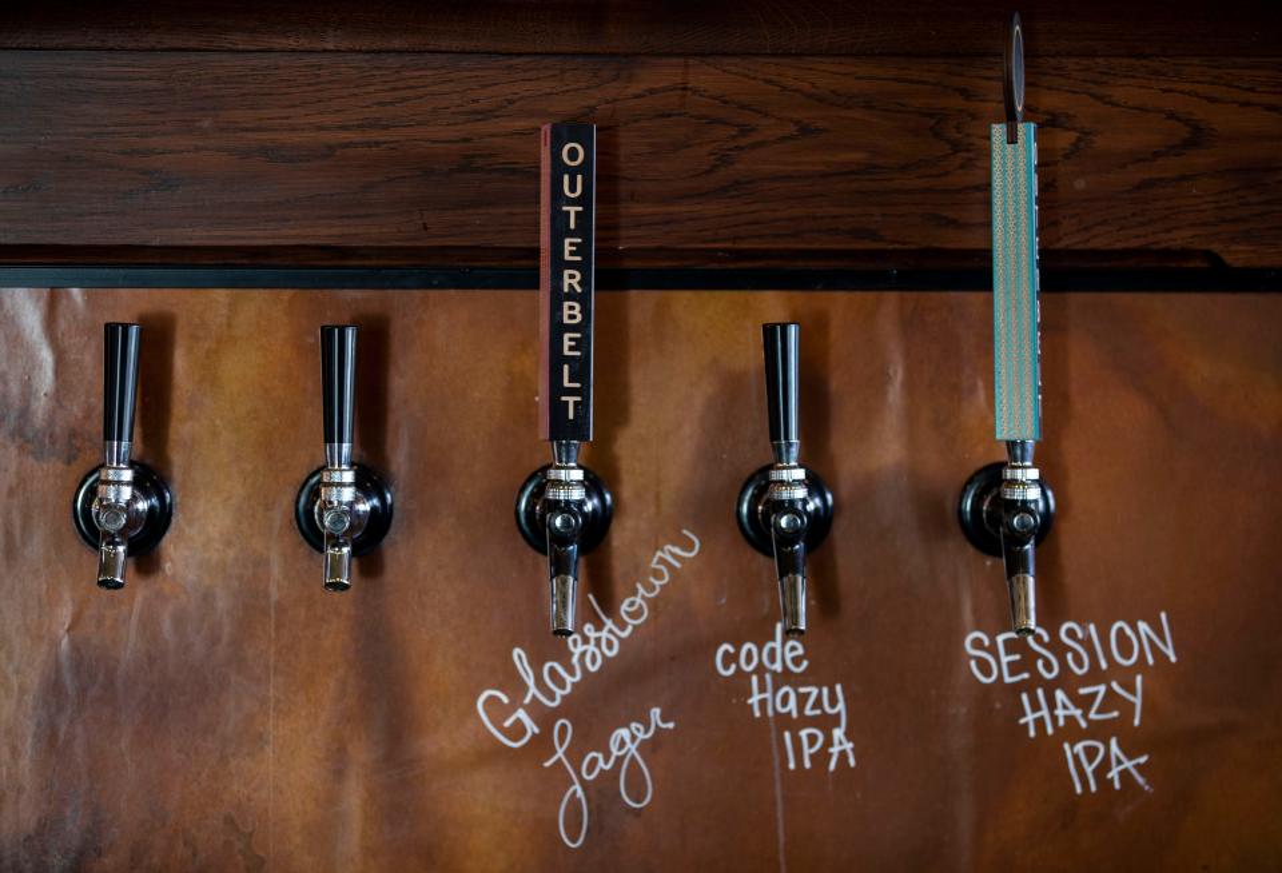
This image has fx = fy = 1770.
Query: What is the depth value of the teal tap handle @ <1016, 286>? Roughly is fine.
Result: ~1.2 m
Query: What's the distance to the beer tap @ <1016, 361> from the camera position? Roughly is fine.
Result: ~1.2 m
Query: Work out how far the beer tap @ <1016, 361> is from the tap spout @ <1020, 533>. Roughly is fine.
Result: ~0.1 m
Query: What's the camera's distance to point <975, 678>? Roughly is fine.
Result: ~1.2 m
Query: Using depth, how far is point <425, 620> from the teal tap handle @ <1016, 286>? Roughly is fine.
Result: ~0.5 m
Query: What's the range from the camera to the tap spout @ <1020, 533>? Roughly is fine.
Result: ~1.2 m
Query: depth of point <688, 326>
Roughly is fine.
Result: ~1.2 m
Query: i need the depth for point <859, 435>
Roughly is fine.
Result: ~1.2 m
